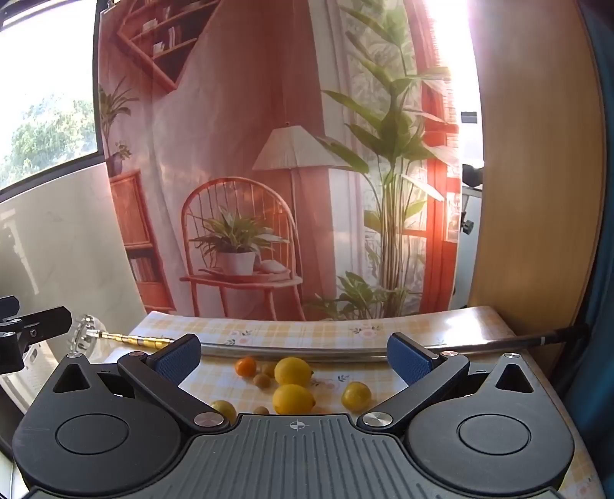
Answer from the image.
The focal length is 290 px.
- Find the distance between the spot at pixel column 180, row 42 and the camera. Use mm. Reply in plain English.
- It's roughly 661 millimetres from the lens.
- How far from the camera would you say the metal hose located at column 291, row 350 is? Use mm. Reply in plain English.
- The depth is 530 millimetres.
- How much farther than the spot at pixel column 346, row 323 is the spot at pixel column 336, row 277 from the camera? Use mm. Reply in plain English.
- Roughly 274 millimetres farther from the camera.
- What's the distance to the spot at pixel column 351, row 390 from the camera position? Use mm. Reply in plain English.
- Roughly 404 millimetres.
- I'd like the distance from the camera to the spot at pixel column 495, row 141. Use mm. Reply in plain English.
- Its depth is about 479 millimetres.
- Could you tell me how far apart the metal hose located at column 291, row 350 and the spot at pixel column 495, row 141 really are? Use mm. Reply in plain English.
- The distance is about 634 millimetres.
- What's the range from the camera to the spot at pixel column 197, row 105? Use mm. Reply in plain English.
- Roughly 756 millimetres from the viewpoint.
